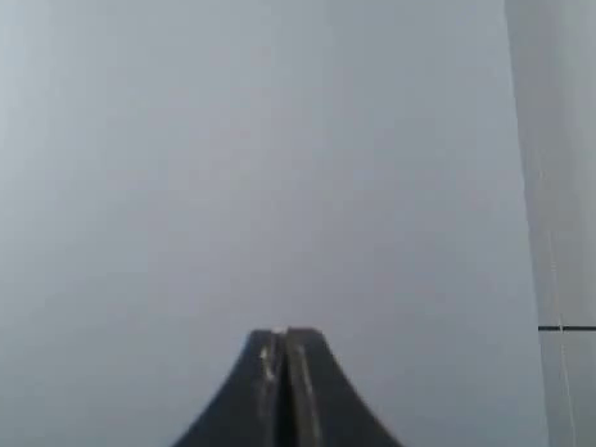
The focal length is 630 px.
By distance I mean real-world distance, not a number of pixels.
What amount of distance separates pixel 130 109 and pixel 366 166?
0.575ft

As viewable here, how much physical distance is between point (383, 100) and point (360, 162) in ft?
0.180

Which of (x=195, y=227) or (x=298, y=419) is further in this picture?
(x=195, y=227)

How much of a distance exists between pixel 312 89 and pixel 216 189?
0.357ft

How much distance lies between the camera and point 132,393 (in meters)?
0.400

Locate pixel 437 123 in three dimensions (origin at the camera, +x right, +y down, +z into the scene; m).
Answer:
(0.108, -0.077, 0.490)

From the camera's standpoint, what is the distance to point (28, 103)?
427 mm

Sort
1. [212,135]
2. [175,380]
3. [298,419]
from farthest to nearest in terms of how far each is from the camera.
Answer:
[212,135] > [175,380] > [298,419]

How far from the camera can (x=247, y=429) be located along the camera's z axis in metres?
0.081

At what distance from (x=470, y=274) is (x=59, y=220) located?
0.291m

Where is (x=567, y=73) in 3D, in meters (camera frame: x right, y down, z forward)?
(0.219, -0.122, 0.518)

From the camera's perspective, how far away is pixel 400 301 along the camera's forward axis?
0.453 meters

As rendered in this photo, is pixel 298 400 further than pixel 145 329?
No

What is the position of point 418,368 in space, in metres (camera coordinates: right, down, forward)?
(0.083, 0.100, 0.445)

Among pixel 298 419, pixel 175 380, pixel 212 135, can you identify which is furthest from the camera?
pixel 212 135

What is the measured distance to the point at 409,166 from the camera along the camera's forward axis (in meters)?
0.478

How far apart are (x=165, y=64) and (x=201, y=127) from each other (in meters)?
0.054

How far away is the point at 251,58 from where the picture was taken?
46.9cm

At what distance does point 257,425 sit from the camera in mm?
83

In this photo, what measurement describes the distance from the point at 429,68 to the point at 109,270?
0.942 feet

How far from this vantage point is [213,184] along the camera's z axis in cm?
44.2

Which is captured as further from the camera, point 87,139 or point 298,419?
point 87,139

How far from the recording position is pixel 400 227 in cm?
46.5
